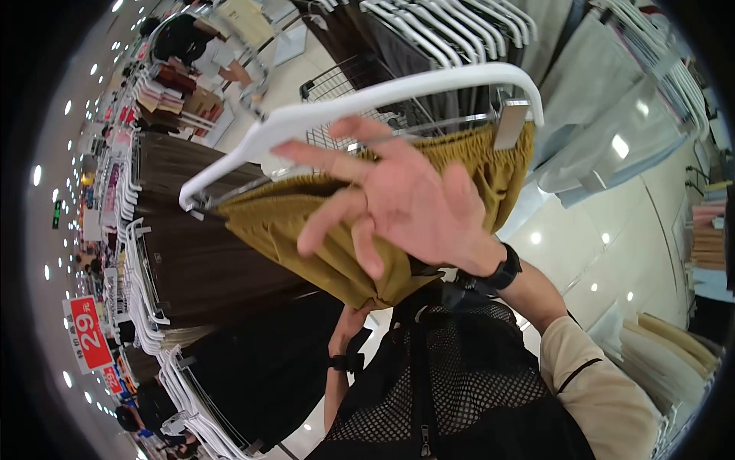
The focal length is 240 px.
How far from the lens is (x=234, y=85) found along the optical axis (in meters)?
1.982

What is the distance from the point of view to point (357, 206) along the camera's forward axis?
16.2 cm

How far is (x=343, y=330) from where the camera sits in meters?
0.498

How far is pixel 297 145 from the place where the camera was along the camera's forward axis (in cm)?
14.0

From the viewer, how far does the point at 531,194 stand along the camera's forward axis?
47.93 inches

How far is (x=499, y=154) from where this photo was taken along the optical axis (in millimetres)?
177

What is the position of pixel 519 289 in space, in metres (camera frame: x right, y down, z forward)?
(0.169, 0.063, 0.258)

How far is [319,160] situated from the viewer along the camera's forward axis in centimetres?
14.9

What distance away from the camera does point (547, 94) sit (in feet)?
1.618

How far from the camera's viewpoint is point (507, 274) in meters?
0.234

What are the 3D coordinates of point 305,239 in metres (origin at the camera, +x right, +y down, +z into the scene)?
(-0.042, 0.000, 0.121)

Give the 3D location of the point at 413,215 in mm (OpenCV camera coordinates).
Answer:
(23, -19, 187)
